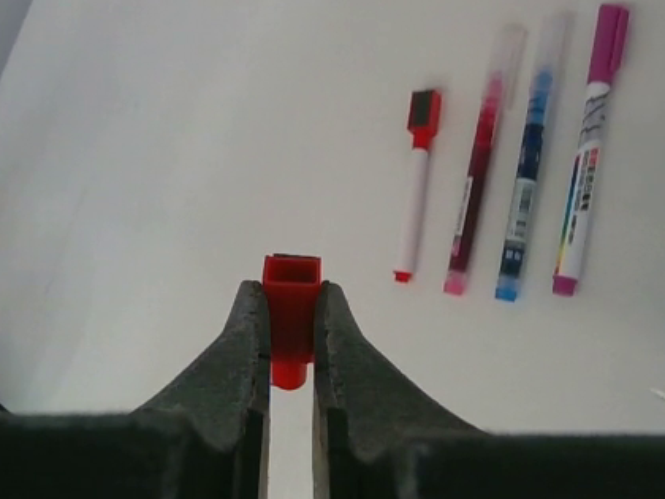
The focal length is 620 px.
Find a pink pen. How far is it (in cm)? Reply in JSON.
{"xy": [497, 95], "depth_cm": 31.7}
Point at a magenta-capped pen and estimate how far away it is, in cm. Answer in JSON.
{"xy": [613, 16], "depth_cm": 28.7}
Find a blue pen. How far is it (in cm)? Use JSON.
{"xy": [554, 27], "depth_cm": 31.1}
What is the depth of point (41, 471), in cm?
3.2
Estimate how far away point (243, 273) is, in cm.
38.5
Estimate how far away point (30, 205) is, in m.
0.546
